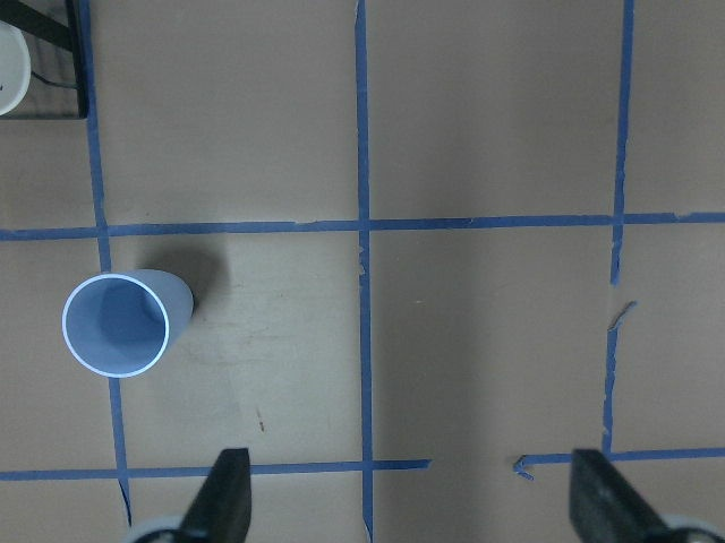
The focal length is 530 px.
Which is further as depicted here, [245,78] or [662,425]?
[662,425]

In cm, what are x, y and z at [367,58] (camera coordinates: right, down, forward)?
(0.2, -19.4, 47.1)

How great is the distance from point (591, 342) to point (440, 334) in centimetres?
15.0

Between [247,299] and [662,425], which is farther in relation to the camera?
[662,425]

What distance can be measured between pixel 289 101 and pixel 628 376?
42.1 centimetres

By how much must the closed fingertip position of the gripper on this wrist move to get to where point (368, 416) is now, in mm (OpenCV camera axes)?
(-9, 84, 357)

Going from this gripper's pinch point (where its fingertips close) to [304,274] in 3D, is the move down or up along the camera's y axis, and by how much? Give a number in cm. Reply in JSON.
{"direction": "up", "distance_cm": 5.7}

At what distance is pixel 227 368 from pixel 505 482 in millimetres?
302

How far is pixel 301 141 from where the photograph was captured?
0.479 meters

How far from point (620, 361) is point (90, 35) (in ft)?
1.898

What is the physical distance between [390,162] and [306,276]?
132 mm

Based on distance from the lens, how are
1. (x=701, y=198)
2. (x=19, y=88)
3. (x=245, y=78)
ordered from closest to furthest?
(x=19, y=88) < (x=245, y=78) < (x=701, y=198)

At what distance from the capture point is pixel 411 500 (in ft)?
1.743

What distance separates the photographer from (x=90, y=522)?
0.523 m

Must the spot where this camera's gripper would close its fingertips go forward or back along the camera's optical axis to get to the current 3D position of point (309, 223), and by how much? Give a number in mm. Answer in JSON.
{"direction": "forward", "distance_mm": 330}

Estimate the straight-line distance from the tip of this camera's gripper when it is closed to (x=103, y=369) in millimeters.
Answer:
327

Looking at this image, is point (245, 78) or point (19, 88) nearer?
point (19, 88)

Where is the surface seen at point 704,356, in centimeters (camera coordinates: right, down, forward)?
(33.7, 8.3, 52.1)

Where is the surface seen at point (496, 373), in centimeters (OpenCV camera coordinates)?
(12.9, 9.9, 51.6)

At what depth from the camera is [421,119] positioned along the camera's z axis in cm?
48.0

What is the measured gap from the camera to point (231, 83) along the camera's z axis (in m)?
0.470

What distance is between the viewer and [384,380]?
513 millimetres

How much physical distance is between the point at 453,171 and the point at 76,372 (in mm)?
406

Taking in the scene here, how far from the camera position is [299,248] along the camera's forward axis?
493 mm

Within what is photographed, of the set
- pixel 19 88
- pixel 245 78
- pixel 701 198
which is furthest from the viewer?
pixel 701 198

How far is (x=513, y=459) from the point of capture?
52.9 cm

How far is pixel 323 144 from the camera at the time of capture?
48.0cm
